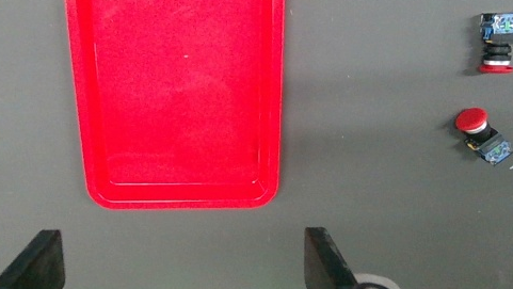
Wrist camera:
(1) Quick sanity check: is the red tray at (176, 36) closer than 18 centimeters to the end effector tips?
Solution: Nope.
